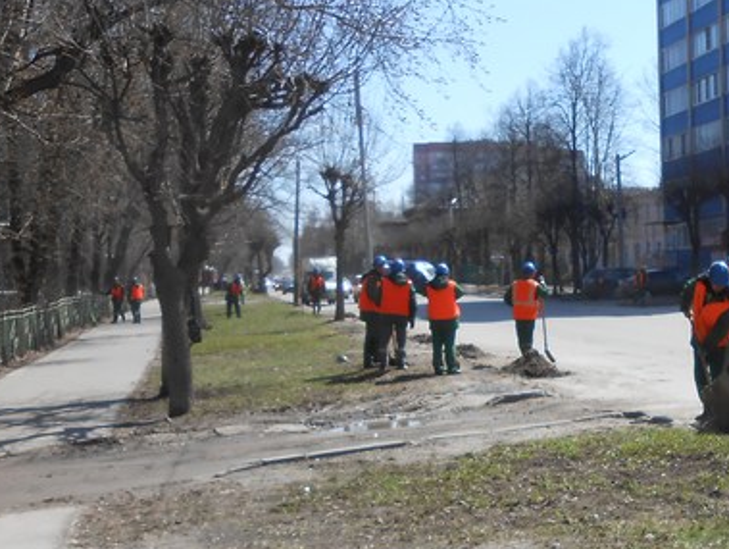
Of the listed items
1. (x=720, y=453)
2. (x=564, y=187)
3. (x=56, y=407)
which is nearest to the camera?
(x=720, y=453)

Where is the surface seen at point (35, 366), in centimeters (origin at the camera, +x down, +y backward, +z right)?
(212, -3252, -735)

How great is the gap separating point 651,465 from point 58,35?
11.3m

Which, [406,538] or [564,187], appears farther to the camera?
[564,187]

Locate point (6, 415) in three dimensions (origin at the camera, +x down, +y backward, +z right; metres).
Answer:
(2.06, -20.90, -5.14)

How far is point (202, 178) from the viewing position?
20.6 m

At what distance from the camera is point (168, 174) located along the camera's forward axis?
23048mm

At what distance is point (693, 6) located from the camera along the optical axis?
242ft

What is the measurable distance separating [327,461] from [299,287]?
197 feet

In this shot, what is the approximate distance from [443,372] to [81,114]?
734cm

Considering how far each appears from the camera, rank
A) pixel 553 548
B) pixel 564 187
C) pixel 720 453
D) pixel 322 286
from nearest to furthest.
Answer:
pixel 553 548, pixel 720 453, pixel 322 286, pixel 564 187

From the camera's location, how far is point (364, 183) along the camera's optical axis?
43.7 metres

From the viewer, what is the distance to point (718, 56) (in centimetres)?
7019

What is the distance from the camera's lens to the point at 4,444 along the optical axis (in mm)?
17181

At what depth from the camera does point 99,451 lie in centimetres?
1613

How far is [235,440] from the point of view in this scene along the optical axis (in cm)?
1612

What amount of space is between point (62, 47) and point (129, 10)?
40.3 inches

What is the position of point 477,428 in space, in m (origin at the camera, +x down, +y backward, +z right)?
(1.70, -15.17, 1.25)

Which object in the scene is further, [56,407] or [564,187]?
[564,187]

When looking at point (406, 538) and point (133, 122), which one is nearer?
point (406, 538)

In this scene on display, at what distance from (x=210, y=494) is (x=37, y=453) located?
4.60 metres

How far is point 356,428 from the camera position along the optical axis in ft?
53.5

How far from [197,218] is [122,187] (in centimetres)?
2148
